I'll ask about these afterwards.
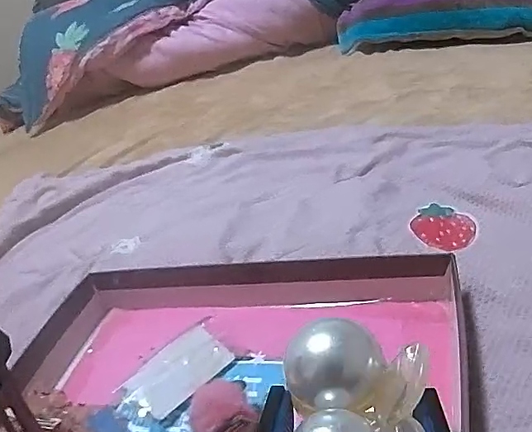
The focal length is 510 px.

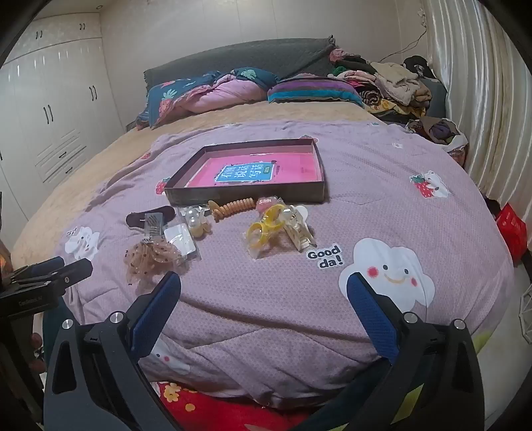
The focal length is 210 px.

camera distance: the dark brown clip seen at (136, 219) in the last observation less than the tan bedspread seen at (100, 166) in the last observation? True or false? True
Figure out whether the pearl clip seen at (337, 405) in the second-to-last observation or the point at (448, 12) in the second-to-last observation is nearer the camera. pearl clip seen at (337, 405) in the second-to-last observation
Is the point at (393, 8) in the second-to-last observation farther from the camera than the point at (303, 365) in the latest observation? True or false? True
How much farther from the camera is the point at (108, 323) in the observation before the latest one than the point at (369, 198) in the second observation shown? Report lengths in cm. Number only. 8.6
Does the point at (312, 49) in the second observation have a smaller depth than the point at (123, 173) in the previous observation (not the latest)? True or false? False
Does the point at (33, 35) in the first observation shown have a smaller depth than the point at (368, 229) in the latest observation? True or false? False
